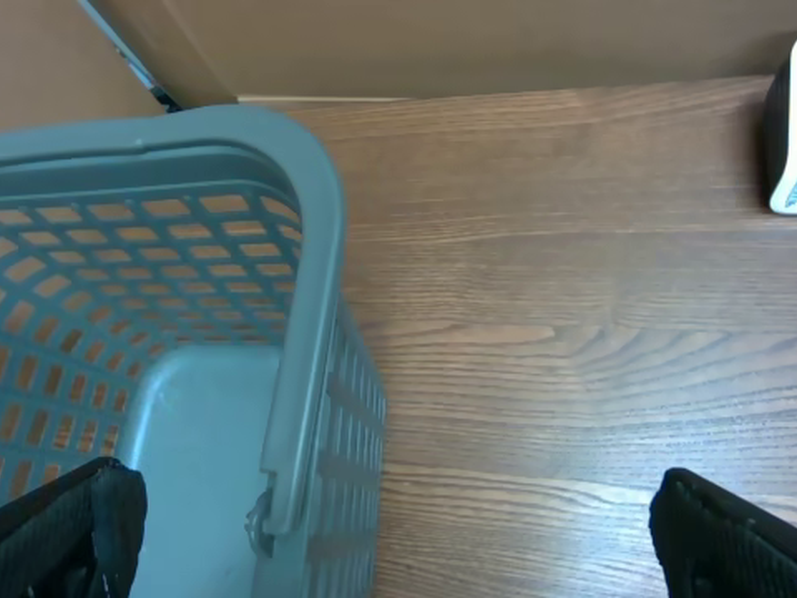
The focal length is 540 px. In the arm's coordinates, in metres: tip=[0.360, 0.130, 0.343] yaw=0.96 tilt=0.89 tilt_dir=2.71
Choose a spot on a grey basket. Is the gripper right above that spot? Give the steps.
Grey basket: at (93, 266)
Spot straight below the gripper: (488, 528)
Gap right in the picture ≈ -0.245 m
Gap up in the picture ≈ 0.158 m
Picture right, in the arm's axes = (cos(yaw), sin(yaw)) = (cos(0.96), sin(0.96)) = (0.574, 0.819)
Picture up, in the arm's axes = (-sin(yaw), cos(yaw)) = (-0.819, 0.574)
Move = gap right × picture right + gap up × picture up = -0.245 × (0.574, 0.819) + 0.158 × (-0.819, 0.574) = (-0.270, -0.110) m
Goal = tip + move = (0.360, 0.130) + (-0.270, -0.110) = (0.090, 0.020) m
Distance to move = √((-0.270)² + (-0.110)²) = 0.292 m
Lined up (within 0.02 m)? 0.292 ≥ 0.02, so no
